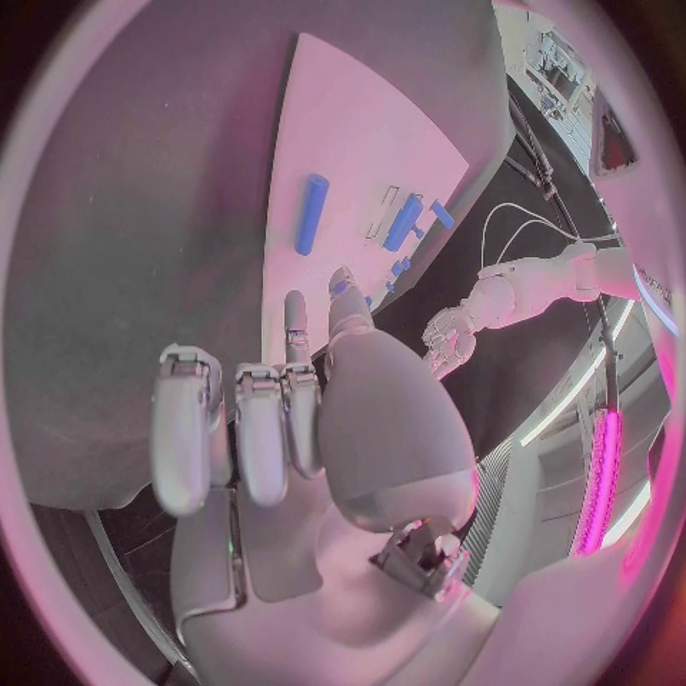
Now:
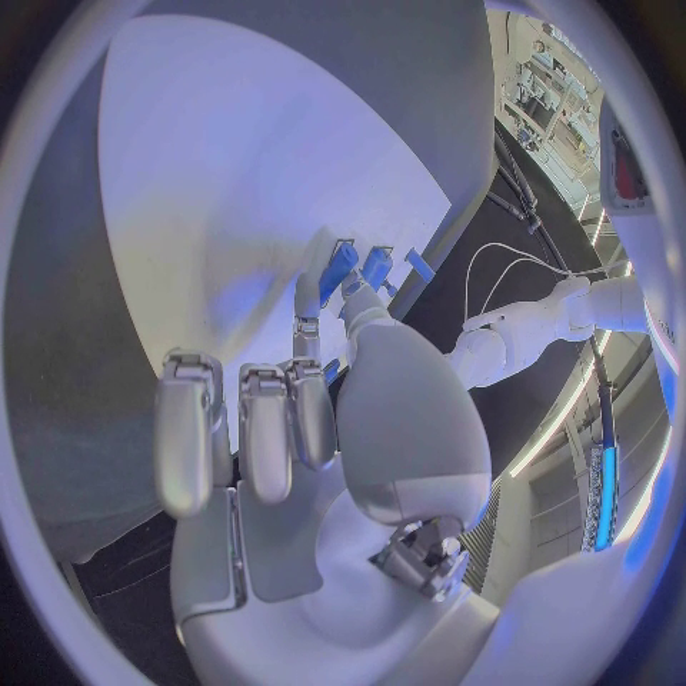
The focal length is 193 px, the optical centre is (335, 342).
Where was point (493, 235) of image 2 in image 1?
[509, 196]
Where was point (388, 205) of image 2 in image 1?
[420, 164]
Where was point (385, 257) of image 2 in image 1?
[418, 203]
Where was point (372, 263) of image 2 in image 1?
[408, 206]
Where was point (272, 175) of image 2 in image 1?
[362, 141]
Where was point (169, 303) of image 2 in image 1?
[293, 209]
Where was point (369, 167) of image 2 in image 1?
[411, 139]
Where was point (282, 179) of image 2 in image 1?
[366, 144]
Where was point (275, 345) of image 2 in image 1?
[338, 261]
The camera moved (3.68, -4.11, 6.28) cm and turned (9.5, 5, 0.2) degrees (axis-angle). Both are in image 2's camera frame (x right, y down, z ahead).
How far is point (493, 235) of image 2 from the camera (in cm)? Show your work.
Same point in image 1: (509, 196)
Lens distortion: too large to triangulate
Estimated depth ≈ 50.3 cm
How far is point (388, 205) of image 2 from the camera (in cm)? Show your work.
Same point in image 1: (420, 164)
Lens distortion: too large to triangulate
Estimated depth ≈ 14.4 cm
